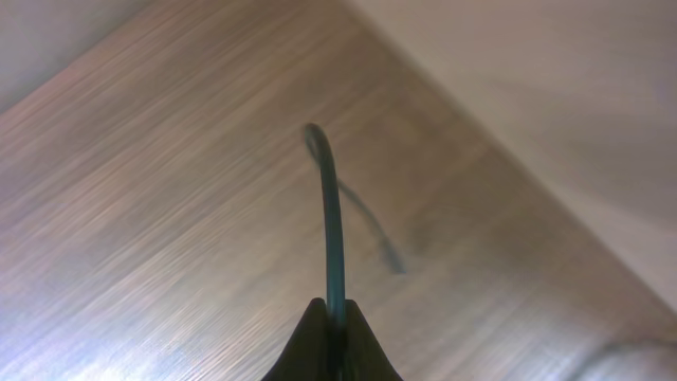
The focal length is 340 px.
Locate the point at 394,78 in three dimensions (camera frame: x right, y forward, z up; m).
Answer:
(0.062, 0.362, 0.117)

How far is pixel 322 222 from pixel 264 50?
0.203 m

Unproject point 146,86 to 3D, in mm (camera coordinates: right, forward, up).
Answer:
(-211, 382, 116)

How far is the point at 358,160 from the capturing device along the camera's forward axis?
34.7 centimetres

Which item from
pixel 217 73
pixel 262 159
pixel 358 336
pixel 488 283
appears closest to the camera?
pixel 358 336

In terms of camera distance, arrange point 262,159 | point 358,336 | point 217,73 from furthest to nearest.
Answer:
point 217,73
point 262,159
point 358,336

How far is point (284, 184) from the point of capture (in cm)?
34.8

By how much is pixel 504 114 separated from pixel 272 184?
23.0 cm

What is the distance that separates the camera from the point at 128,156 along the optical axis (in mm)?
366

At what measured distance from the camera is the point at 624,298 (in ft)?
0.997

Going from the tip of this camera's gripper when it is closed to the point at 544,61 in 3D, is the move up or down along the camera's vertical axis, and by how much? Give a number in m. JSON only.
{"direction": "up", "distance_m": 0.129}

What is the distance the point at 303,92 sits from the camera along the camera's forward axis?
36.6cm

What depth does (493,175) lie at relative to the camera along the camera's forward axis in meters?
0.334

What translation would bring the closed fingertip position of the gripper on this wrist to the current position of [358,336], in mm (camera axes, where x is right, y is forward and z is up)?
(5, -25, 5)

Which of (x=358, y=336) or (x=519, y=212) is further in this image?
(x=519, y=212)

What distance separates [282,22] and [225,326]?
32.7cm

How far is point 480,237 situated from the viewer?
12.74 inches

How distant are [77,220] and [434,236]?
366 millimetres

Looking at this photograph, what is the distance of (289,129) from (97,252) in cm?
23.3

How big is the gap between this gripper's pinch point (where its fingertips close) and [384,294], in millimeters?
238

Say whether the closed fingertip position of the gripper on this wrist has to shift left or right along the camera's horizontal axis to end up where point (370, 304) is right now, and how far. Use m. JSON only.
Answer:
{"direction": "right", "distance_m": 0.034}

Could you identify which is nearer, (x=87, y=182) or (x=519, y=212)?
(x=519, y=212)

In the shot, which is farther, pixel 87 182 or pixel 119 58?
pixel 119 58

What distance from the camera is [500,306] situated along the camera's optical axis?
0.310 m

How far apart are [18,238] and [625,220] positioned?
0.577 m

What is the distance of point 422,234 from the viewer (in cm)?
32.8

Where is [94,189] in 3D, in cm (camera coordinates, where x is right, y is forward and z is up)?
(-25.5, 36.1, 0.0)
